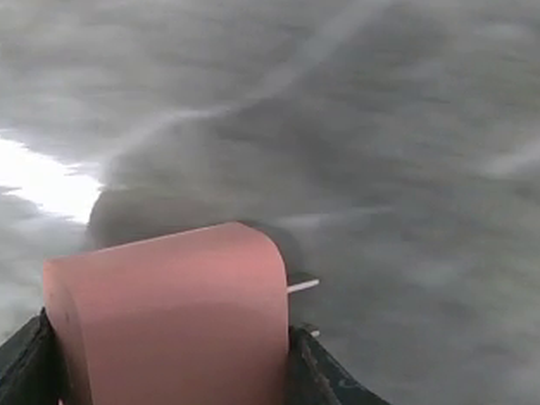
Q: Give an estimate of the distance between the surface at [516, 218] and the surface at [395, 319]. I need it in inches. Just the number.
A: 1.4
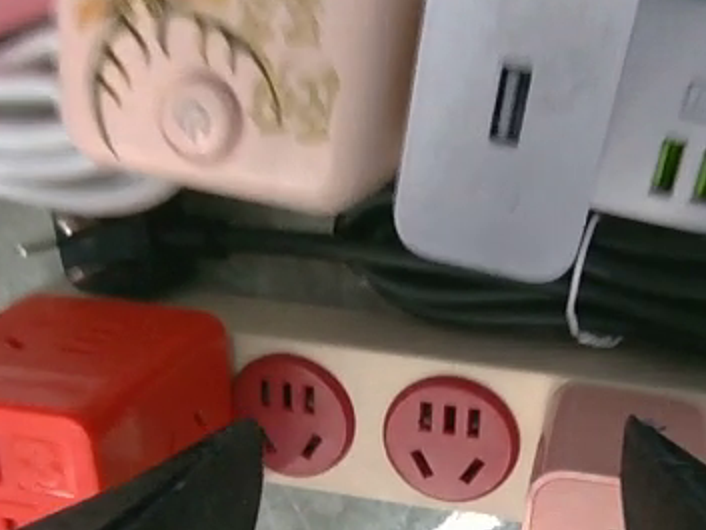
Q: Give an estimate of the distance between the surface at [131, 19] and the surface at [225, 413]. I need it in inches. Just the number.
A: 4.4
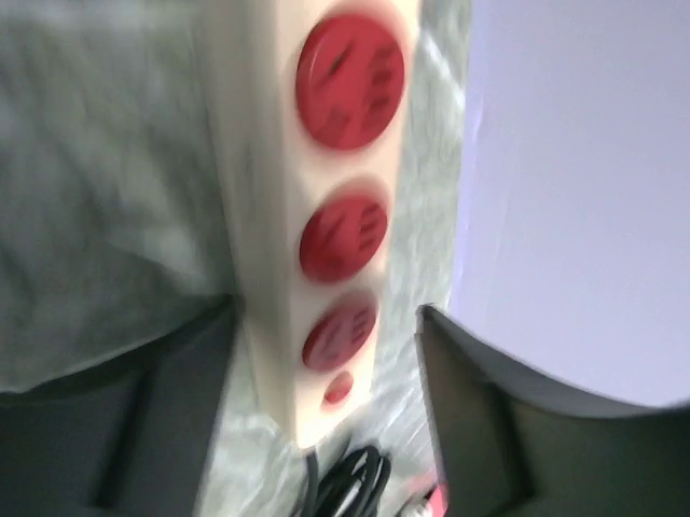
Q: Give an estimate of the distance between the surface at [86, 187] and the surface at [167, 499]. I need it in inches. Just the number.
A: 2.8
